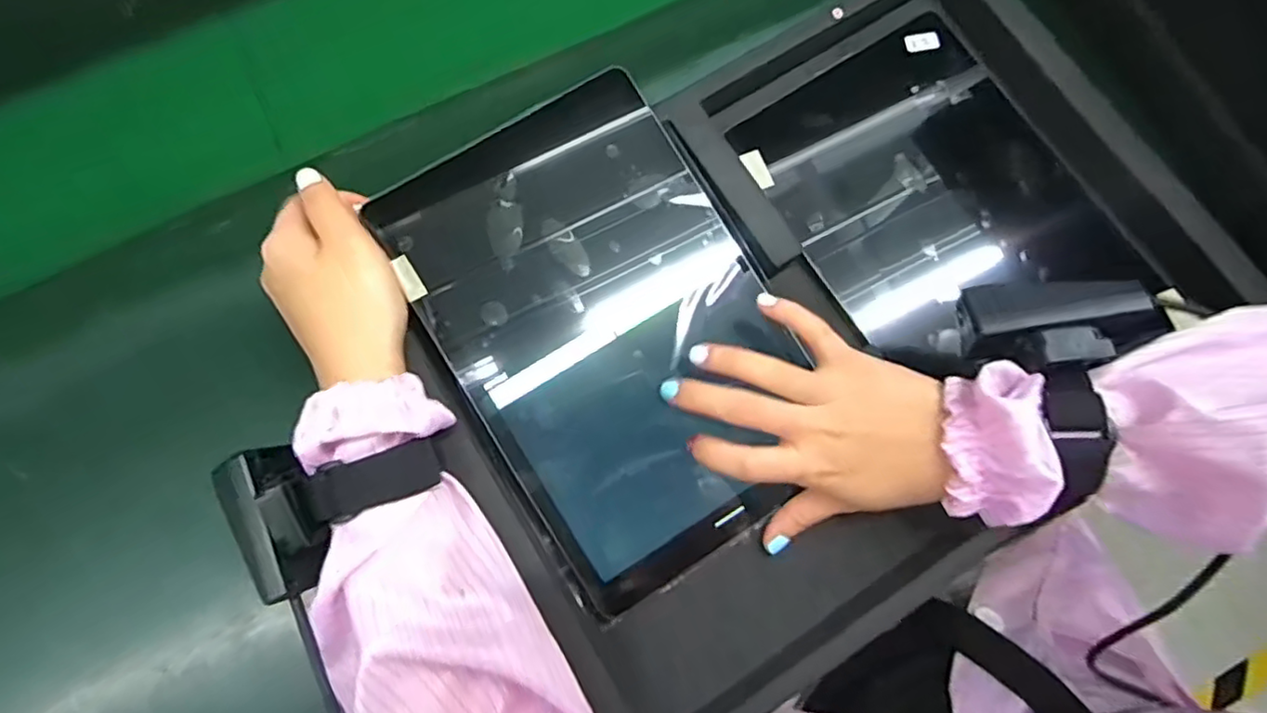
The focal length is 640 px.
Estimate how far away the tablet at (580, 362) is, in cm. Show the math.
Opposite edges: (489, 132), (716, 550)
Physical size ≈ 25.9 cm
Size in the image = sqrt((716 - 489)^2 + (550 - 132)^2) = 476 px
Distance = focal length * physical size / size in the image = 640 * 25.9 / 476 = 34.8 cm
